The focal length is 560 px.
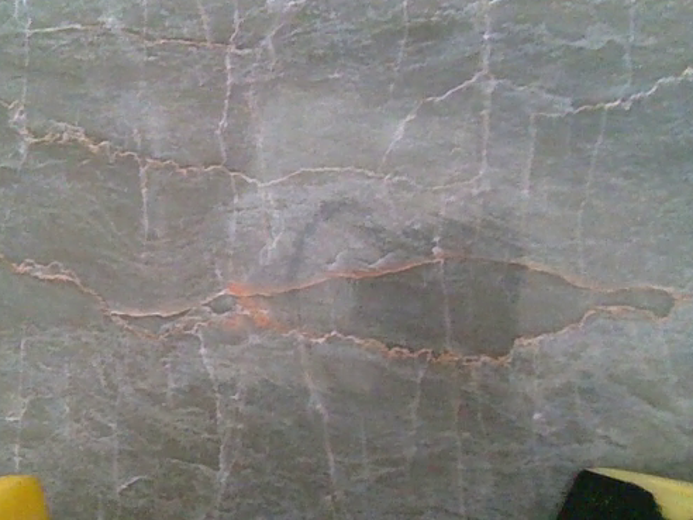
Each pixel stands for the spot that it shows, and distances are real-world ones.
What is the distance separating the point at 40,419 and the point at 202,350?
38 millimetres

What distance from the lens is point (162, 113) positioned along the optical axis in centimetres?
10.4

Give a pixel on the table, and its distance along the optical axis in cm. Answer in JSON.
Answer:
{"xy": [314, 227], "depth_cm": 9.9}

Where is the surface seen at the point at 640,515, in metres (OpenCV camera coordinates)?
(0.042, 0.037, 0.081)

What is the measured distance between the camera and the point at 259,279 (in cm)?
10.0

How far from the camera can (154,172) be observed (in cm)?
10.4

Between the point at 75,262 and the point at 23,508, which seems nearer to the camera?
the point at 23,508

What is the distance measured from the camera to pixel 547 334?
0.092 metres

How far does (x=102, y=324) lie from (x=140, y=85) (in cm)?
4.7

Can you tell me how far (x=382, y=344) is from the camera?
0.096 m

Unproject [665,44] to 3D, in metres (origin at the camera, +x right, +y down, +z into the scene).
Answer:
(0.050, -0.034, 0.092)

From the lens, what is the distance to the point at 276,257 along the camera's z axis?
9.9cm

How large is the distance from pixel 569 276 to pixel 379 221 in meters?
0.032

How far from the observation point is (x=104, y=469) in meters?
0.102

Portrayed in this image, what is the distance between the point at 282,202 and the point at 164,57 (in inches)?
1.45

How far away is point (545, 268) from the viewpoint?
0.305ft
